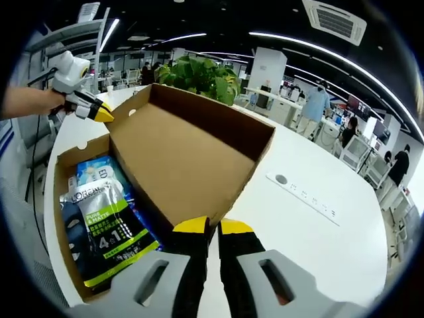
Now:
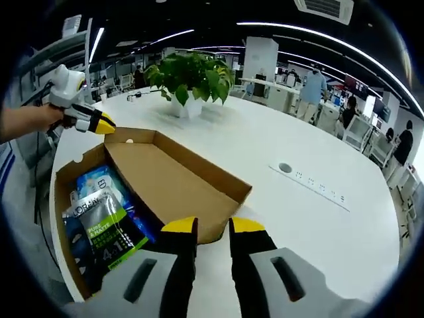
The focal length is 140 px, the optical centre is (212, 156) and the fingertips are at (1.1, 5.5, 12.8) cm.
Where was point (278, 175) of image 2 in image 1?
[274, 185]
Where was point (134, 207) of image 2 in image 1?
[134, 200]
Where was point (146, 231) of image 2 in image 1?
[144, 223]
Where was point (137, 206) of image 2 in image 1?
[137, 199]
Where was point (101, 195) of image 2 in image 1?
[102, 184]
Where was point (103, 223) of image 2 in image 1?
[103, 211]
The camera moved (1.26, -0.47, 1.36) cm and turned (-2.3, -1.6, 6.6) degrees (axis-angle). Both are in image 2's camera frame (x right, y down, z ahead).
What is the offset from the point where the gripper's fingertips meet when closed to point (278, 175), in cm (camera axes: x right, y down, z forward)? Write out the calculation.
In image 1: (274, 185)
Lens distortion: small
Without the rotation = (274, 185) rotated by (2.3, 1.6, -6.6) degrees = (281, 172)
Shift in x = 281 - 278 = 3 px, too small to triangulate
Depth by eye ~ 33.2 cm
Right of the camera ~ 17.0 cm
Down from the camera ~ 4.8 cm
Offset = (right, down, depth) - fingertips = (17.0, 4.8, 33.2) - (1.1, 5.5, 12.8) = (15.9, -0.7, 20.4) cm
Between the fingers? no
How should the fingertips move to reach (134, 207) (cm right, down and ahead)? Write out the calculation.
In image 1: (134, 200)
Lens distortion: too large to triangulate
Depth by eye ~ 18.7 cm
Right of the camera ~ -12.5 cm
Down from the camera ~ 8.2 cm
Offset = (right, down, depth) - fingertips = (-12.5, 8.2, 18.7) - (1.1, 5.5, 12.8) = (-13.6, 2.7, 5.9) cm
Between the fingers? no
